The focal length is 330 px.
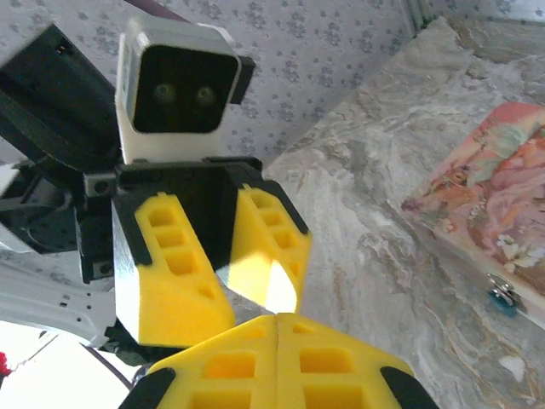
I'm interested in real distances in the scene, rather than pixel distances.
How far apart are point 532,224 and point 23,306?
52.8 centimetres

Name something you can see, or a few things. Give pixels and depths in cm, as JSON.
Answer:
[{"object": "padlock", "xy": [502, 298], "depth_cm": 30.1}]

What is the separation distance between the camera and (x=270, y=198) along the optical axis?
0.517 ft

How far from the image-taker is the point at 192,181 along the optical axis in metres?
0.156

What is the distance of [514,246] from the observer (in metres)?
0.287

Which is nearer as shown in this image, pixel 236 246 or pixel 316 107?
pixel 236 246

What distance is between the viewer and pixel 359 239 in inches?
18.93

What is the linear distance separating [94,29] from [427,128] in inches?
22.08

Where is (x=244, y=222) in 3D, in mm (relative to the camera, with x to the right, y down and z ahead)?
(-13, 8, 151)

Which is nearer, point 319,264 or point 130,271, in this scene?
point 130,271

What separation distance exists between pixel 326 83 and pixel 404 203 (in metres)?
0.457

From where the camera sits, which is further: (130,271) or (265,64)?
(265,64)

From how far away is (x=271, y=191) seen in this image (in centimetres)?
16.2

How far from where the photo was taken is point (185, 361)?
0.067 meters

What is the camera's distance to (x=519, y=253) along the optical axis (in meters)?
0.281

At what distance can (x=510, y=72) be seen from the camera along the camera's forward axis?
1.637 feet

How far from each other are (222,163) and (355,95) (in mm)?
587

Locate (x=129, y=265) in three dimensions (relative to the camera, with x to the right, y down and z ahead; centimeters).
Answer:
(-5.0, 2.1, 11.4)
